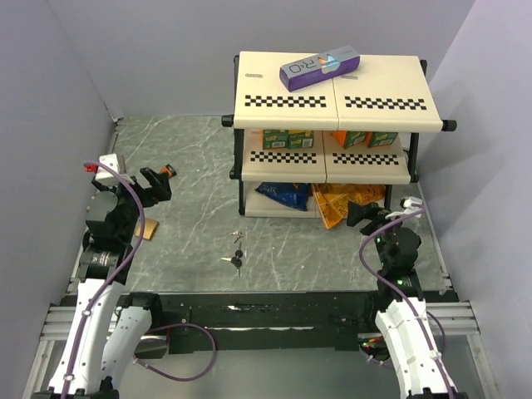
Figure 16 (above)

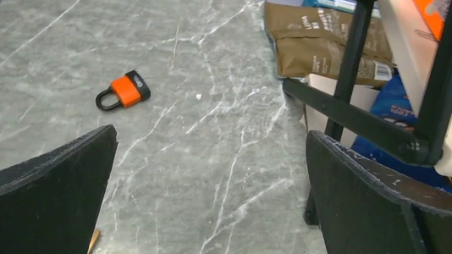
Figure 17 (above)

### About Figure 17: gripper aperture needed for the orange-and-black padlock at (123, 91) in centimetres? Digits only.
4.5

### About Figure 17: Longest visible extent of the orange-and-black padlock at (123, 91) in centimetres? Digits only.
7.2

